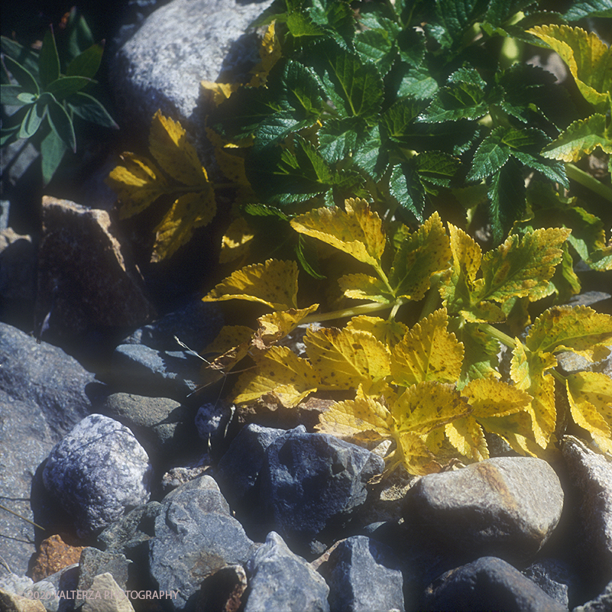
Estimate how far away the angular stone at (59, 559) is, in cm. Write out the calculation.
Endpoints: (31, 571), (83, 547)
Real size ≈ 3.5 cm
Size in pixels = √((83 - 31)² + (571 - 547)²) = 57 px
Focal length ≈ 2170 px
Distance from the camera = focal length × real size / size in pixels = 2170 × 3.5 / 57 = 133.2 cm
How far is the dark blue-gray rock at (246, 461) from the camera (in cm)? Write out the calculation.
Endpoints: (273, 428), (232, 508)
Real size ≈ 5.5 cm
Size in pixels = √((273 - 232)² + (508 - 428)²) = 90 px
Distance from the camera = focal length × real size / size in pixels = 2170 × 5.5 / 90 = 132.6 cm
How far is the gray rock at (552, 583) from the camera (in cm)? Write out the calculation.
Endpoints: (522, 569), (570, 608)
Real size ≈ 3.7 cm
Size in pixels = √((570 - 522)² + (608 - 569)²) = 62 px
Distance from the camera = focal length × real size / size in pixels = 2170 × 3.7 / 62 = 129.5 cm
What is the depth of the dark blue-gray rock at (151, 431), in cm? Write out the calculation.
Endpoints: (111, 393), (174, 454)
Real size ≈ 5.5 cm
Size in pixels = √((174 - 111)² + (454 - 393)²) = 88 px
Distance from the camera = focal length × real size / size in pixels = 2170 × 5.5 / 88 = 135.6 cm
